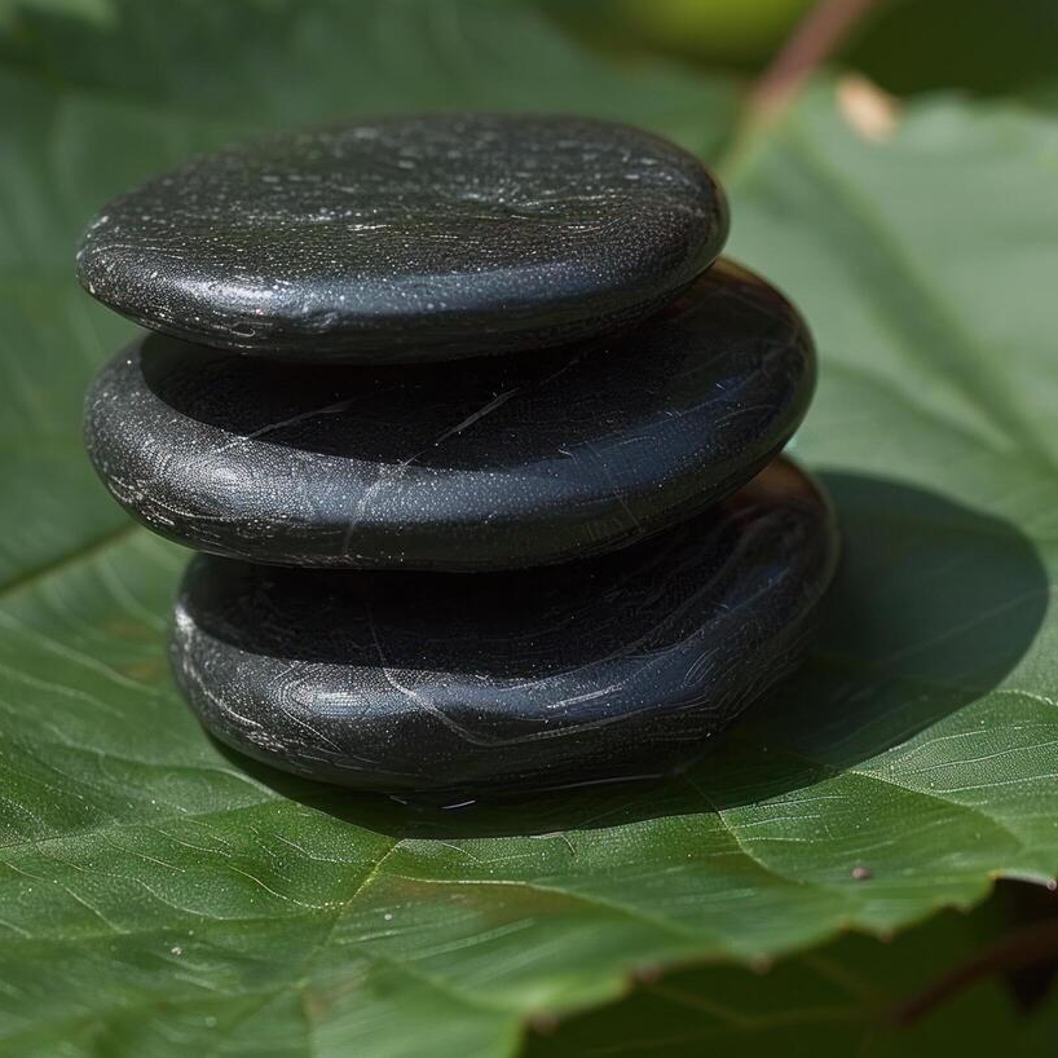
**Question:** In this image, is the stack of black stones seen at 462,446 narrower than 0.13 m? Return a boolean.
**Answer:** true

